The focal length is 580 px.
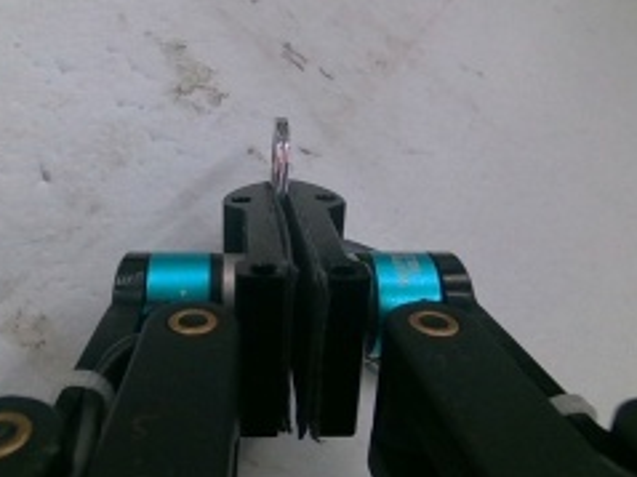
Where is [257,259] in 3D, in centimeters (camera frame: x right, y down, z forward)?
(-0.9, 0.3, 8.2)

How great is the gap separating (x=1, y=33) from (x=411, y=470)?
0.392 ft

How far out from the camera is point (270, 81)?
0.477 ft

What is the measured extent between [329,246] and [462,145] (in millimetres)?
90

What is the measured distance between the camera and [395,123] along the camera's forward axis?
15.7 centimetres

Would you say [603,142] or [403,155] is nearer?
[403,155]

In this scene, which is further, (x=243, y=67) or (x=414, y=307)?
(x=243, y=67)

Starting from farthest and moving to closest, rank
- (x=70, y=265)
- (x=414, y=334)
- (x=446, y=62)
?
(x=446, y=62) → (x=70, y=265) → (x=414, y=334)

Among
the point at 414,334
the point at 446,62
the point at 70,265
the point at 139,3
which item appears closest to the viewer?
the point at 414,334

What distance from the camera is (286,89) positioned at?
14.6 cm

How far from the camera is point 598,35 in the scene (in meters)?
0.220

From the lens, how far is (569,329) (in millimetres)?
149

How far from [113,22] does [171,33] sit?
15 millimetres

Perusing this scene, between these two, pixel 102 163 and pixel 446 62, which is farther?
pixel 446 62

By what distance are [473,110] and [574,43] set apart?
65 mm

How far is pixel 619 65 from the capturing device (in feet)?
0.710

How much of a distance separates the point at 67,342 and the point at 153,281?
29 millimetres

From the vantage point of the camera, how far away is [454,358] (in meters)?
0.070

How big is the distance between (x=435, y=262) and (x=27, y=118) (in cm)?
8.6

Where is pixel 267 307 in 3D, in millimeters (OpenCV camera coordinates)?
(-7, 9, 80)

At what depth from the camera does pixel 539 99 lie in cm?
18.8

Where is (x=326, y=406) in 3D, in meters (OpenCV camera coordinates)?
(0.001, 0.024, 0.083)

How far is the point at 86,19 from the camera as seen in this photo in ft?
0.428
